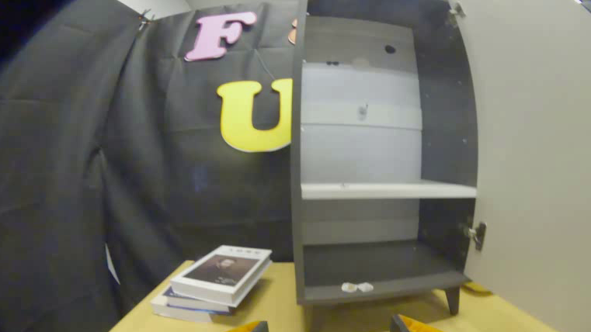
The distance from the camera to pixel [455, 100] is forty-nine centimetres.
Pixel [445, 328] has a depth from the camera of thirty-five centimetres.
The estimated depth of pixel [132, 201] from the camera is eighty-two centimetres.
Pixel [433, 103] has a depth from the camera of fifty-nine centimetres.
